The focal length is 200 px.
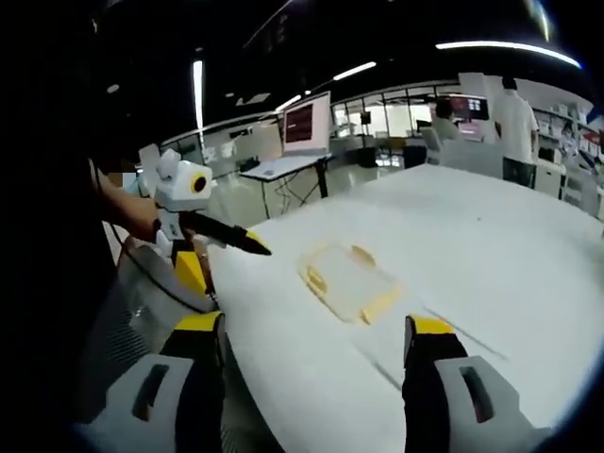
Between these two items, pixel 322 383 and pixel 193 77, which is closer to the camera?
pixel 322 383

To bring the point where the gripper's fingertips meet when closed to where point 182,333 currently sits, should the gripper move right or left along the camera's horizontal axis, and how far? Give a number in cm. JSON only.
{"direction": "left", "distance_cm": 7.4}

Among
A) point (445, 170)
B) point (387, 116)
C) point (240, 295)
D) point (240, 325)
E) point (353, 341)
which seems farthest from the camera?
point (387, 116)

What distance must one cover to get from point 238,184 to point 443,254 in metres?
4.62

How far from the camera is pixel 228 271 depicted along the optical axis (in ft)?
1.35

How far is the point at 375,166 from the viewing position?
15.383 feet

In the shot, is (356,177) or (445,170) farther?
(356,177)

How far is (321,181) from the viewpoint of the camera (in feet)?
3.00

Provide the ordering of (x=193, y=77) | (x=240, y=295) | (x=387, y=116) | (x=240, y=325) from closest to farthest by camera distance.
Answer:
1. (x=240, y=325)
2. (x=240, y=295)
3. (x=193, y=77)
4. (x=387, y=116)

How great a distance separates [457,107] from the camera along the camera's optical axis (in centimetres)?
204.4

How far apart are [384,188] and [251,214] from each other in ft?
11.09

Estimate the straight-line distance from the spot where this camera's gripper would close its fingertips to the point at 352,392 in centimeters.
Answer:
12.5

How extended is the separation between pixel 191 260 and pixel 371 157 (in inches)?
202.17

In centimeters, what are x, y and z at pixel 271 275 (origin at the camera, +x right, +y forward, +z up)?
(-7.3, 37.4, -8.8)

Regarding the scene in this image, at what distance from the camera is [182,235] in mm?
196

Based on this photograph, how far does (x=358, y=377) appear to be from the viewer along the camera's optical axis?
0.560 ft

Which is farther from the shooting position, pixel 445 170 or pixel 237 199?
pixel 237 199

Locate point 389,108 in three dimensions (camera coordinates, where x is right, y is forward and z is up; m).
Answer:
(2.244, 4.558, 3.410)

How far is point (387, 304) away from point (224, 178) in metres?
5.02

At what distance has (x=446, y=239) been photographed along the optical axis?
35.2 centimetres

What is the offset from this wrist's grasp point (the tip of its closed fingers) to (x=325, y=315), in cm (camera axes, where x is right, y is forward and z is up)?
(1.1, 13.7, -6.7)

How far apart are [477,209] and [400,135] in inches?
208.25

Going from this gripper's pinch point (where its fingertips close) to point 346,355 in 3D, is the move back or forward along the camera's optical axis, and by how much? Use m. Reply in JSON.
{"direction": "forward", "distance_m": 0.074}

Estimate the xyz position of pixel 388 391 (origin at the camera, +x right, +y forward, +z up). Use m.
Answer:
(0.082, 0.146, -0.169)

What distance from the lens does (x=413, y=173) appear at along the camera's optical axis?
87.0 cm

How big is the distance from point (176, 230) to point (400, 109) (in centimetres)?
606.5

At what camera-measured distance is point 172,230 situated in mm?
191
